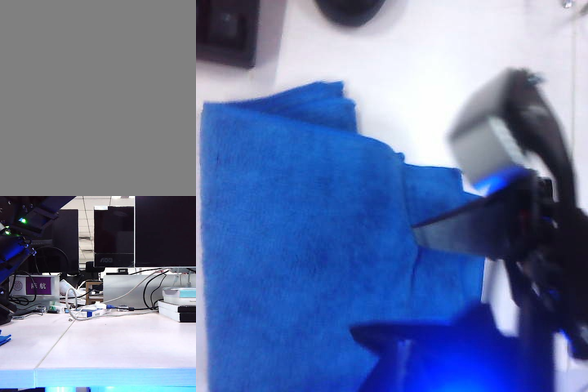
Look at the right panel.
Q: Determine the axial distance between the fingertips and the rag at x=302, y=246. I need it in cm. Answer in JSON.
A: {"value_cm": 11}
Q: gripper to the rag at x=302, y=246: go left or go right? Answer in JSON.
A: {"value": "left"}
